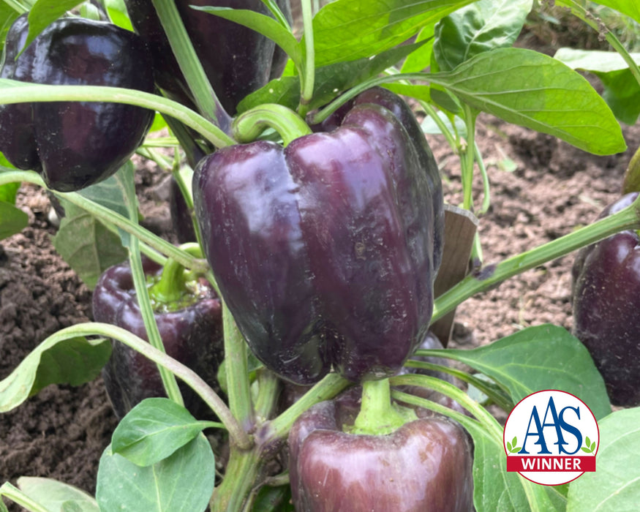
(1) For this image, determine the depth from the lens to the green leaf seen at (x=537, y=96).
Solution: 42.1 centimetres
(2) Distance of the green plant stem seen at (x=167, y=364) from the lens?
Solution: 45.5 centimetres
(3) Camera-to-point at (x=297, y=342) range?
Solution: 42.3 centimetres
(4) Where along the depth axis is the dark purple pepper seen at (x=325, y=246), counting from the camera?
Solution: 40.1 centimetres
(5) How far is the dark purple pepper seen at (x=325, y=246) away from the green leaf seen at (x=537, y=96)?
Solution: 10.6 centimetres
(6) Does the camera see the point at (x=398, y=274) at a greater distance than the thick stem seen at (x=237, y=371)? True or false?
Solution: false
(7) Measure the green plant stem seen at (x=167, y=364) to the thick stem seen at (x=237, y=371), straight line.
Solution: 3.6 centimetres
